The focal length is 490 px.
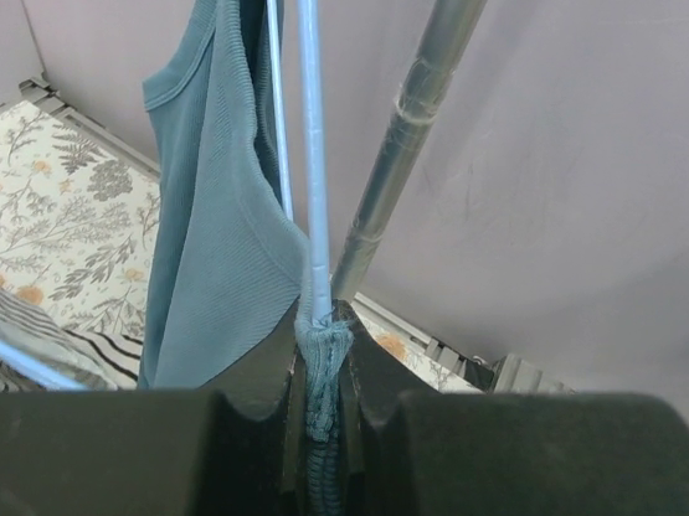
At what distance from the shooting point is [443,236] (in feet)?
1.67

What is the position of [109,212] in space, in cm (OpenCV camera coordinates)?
(-28.3, -5.5, 57.4)

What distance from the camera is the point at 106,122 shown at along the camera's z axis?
0.67m

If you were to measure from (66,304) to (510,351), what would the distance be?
0.51 metres

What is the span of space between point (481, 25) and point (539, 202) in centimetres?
16.1

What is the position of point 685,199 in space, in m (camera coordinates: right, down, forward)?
(0.256, -0.044, 0.369)

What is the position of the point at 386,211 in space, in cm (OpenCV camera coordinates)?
(2.6, -2.9, 30.6)

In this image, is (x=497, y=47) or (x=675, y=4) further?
(x=497, y=47)

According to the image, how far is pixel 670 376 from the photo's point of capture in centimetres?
50.9

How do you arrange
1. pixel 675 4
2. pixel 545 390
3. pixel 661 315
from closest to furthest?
pixel 675 4, pixel 661 315, pixel 545 390

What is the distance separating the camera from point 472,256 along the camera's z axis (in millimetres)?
511

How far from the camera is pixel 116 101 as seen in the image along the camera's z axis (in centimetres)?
62.4

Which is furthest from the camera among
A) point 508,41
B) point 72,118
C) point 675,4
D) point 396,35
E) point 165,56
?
point 72,118

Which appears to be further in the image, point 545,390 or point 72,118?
point 72,118

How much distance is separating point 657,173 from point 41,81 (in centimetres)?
75.4

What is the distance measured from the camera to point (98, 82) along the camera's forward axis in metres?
0.62

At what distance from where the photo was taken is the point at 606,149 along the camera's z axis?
0.37m

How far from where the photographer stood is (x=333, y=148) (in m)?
0.49

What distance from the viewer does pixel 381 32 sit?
384mm

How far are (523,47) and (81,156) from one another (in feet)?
1.75

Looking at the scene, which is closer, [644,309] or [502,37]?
[502,37]

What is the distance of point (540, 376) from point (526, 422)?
0.63 m

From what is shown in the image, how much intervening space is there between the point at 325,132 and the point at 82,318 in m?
0.32
